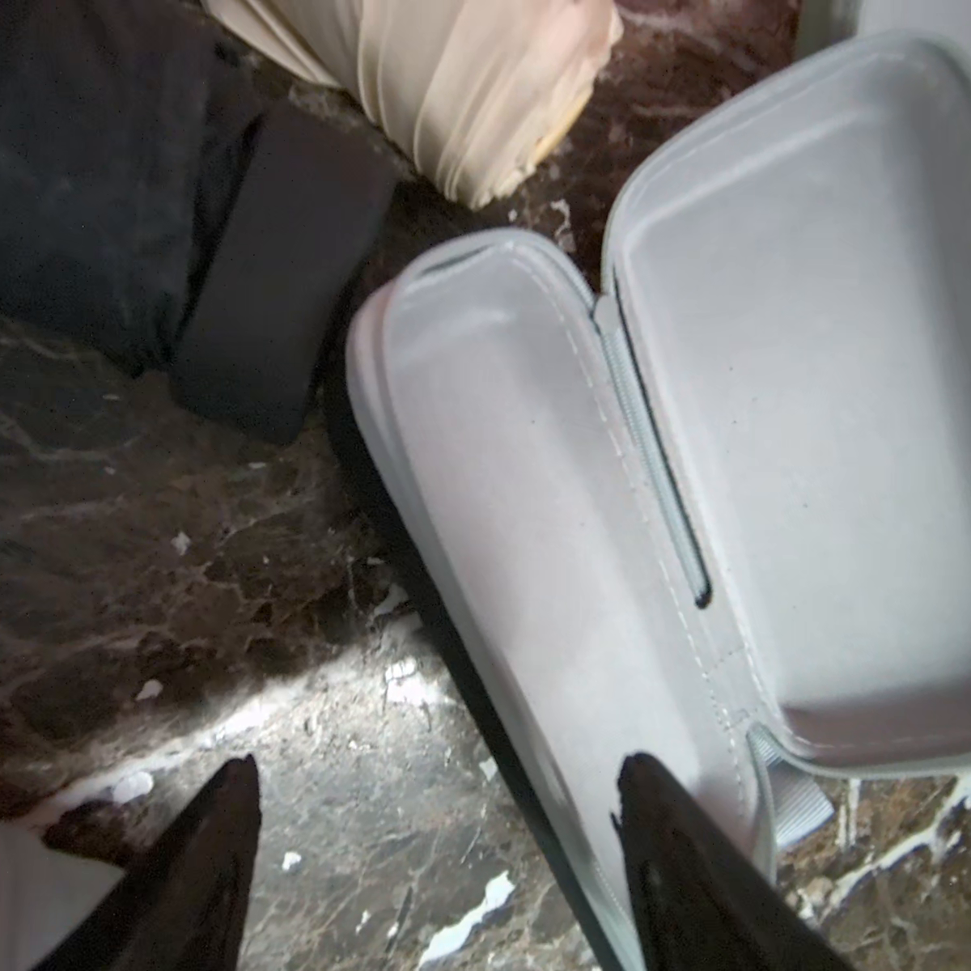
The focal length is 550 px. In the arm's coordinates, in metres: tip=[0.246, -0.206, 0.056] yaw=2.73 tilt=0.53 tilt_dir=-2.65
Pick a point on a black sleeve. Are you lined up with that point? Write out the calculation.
Black sleeve: at (48, 156)
Where the gripper would land: (374, 680)
Gap right in the picture ≈ -0.054 m
Gap up in the picture ≈ 0.092 m
Picture right, in the arm's axes = (cos(yaw), sin(yaw)) = (cos(2.73), sin(2.73)) = (-0.916, 0.400)
Picture up, in the arm's axes = (-sin(yaw), cos(yaw)) = (-0.400, -0.916)
Move = gap right · picture right + gap up · picture up = -0.054 · (-0.916, 0.400) + 0.092 · (-0.400, -0.916) = (0.013, -0.106) m
Goal = tip + move = (0.246, -0.206) + (0.013, -0.106) = (0.259, -0.312) m
Distance to move = √(0.013² + (-0.106)²) = 0.107 m
Lined up (within 0.02 m)? 0.107 ≥ 0.02, so no
